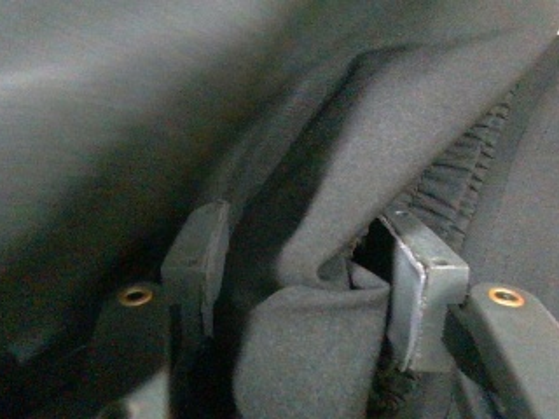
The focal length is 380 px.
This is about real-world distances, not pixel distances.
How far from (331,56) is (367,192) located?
41mm

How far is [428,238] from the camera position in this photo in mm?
85

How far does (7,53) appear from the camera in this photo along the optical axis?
0.211 feet

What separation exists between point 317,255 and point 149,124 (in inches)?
1.82

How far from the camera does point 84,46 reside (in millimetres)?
69

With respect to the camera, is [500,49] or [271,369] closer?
[271,369]

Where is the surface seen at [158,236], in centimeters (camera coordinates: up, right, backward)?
(-0.7, -3.0, -9.3)

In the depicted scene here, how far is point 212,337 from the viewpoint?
77 millimetres

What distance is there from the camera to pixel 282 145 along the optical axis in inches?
4.29

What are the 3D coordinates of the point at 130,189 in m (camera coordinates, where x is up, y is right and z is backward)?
(0.004, -0.033, -0.082)

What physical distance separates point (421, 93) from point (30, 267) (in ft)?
0.310

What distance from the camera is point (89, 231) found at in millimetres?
78

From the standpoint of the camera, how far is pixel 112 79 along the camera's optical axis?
7.1 cm

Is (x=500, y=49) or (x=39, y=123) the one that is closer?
(x=39, y=123)

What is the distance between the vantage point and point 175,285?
0.237ft

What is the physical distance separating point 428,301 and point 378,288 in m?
0.011
